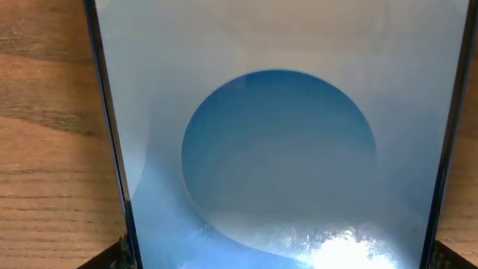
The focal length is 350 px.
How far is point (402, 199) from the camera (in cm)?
8.0
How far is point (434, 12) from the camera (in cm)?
6.6
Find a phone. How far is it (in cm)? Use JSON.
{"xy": [283, 54], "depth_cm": 6.8}
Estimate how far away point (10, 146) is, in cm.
8.5
